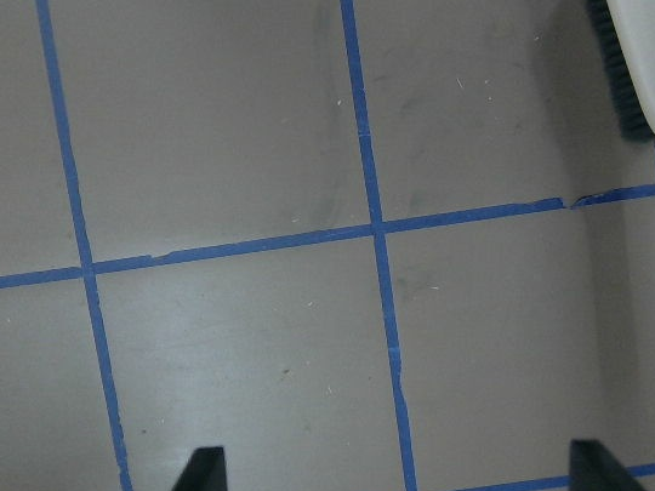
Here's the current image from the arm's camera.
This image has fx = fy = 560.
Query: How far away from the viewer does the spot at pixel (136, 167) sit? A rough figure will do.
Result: 0.47 meters
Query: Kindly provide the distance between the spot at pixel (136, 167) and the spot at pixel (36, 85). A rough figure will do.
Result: 0.10 meters
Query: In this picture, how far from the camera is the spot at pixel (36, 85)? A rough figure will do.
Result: 0.47 meters
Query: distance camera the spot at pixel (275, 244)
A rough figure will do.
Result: 0.47 meters
